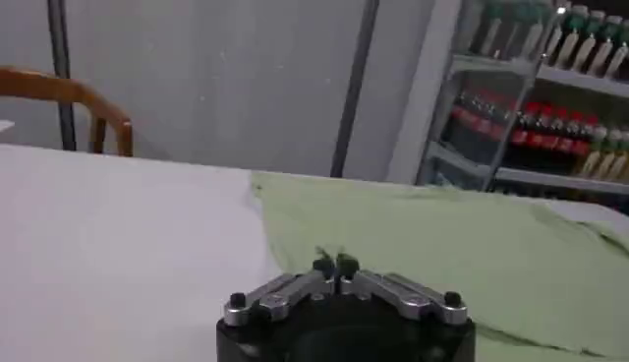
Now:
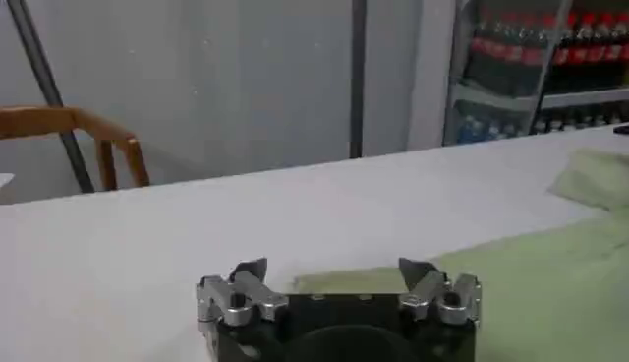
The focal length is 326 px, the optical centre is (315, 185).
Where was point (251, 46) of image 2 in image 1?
[258, 67]
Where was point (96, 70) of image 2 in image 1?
[112, 55]
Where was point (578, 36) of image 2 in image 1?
[537, 124]
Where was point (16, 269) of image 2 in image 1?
[4, 191]
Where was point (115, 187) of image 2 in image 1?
hidden
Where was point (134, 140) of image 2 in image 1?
[128, 123]
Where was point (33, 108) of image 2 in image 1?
[46, 76]
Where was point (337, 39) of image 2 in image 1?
[337, 79]
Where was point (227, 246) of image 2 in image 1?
[180, 212]
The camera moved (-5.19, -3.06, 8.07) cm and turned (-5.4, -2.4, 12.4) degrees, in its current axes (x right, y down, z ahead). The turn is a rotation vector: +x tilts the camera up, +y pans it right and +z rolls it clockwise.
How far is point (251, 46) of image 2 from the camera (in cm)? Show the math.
Match in image 1: (258, 67)
Lens distortion: small
With the camera's turn undone = (258, 67) rotated by (5.4, 2.4, -12.4) degrees = (242, 47)
Parallax in x = 242 − 251 = -9 px, too small to triangulate
Depth ≈ 134.1 cm
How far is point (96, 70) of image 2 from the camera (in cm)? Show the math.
Match in image 1: (112, 55)
Lens distortion: small
With the camera's turn undone = (112, 55) rotated by (5.4, 2.4, -12.4) degrees = (97, 69)
Parallax in x = 97 − 96 = 1 px, too small to triangulate
Depth ≈ 123.4 cm
